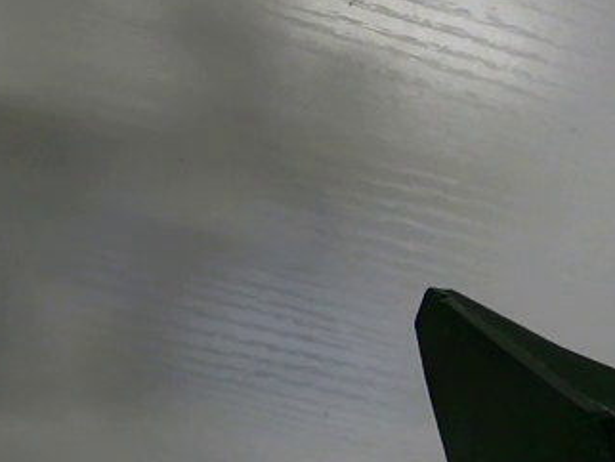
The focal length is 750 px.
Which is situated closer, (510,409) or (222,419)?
(510,409)

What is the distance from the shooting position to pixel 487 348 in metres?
0.119

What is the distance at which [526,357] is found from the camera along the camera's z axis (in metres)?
0.109

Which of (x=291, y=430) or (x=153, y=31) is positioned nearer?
(x=153, y=31)

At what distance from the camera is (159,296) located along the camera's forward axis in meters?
0.197

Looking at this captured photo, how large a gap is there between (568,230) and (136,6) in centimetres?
12.3

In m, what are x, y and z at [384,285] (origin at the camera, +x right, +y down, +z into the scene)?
(0.020, 0.014, 0.203)

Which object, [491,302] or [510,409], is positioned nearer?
[510,409]

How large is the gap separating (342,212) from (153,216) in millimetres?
48

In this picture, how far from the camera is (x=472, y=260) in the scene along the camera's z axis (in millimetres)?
203

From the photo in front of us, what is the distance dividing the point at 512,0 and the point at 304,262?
0.081 m

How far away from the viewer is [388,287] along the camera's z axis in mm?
203

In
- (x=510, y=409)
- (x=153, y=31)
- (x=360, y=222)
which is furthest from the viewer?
(x=360, y=222)

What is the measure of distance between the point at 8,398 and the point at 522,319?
0.142 m

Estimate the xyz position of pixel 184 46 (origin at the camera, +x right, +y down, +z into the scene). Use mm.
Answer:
(-30, -44, 177)

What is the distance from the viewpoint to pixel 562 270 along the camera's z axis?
20.6cm

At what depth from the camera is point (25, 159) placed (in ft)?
0.596

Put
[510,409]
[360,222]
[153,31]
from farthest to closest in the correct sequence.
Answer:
[360,222] > [153,31] > [510,409]

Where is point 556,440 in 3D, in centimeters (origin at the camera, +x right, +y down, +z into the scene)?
(3.0, 2.6, 9.9)

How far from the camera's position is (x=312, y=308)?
0.203 m

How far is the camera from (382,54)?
0.183 metres

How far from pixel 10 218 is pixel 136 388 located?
58 millimetres

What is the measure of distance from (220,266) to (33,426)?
7.2 cm
